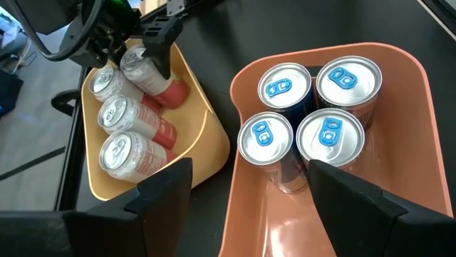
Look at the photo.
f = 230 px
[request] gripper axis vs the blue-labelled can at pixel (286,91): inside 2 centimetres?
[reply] no
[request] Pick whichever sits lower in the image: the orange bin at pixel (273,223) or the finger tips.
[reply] the orange bin at pixel (273,223)
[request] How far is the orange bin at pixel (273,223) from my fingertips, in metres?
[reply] 0.218 metres
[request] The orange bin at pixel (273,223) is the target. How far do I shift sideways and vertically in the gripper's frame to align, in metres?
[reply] right 0.045 metres / down 0.159 metres
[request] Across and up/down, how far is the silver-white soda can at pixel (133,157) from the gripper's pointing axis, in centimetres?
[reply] left 13.3 centimetres / down 7.6 centimetres
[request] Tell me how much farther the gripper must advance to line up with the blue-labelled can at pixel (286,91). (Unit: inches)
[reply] 4.8 inches
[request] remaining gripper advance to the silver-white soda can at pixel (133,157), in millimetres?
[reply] 166 millimetres
